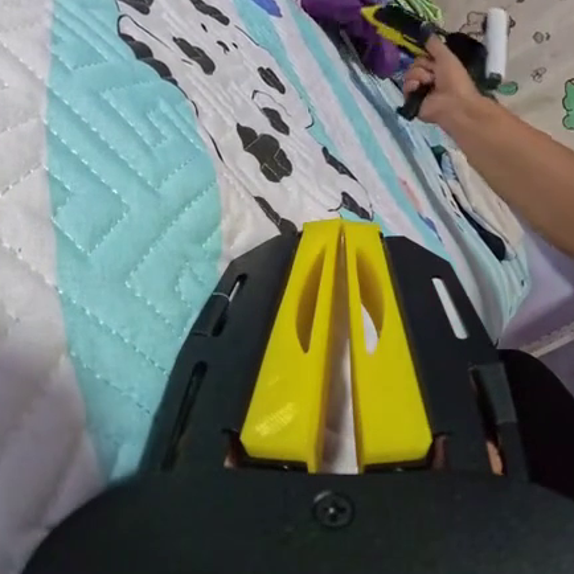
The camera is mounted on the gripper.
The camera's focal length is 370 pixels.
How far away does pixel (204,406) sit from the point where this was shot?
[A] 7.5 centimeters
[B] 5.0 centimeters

A

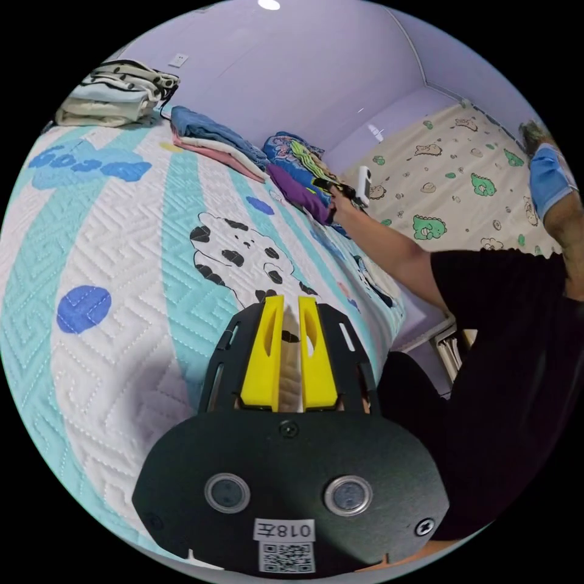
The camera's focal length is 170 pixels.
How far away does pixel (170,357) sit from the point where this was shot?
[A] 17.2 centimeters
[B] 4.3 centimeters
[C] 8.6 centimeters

C

